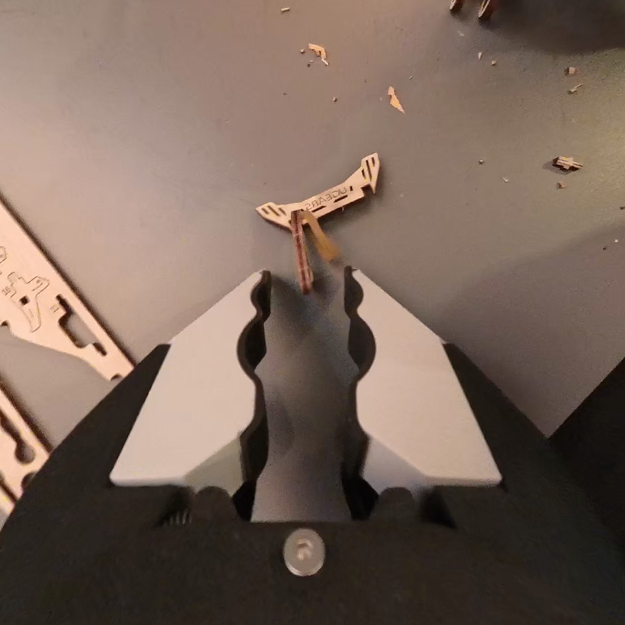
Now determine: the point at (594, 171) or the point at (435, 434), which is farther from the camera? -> The point at (594, 171).
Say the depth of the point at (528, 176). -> ~6.2 inches.
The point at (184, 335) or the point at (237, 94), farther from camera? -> The point at (237, 94).
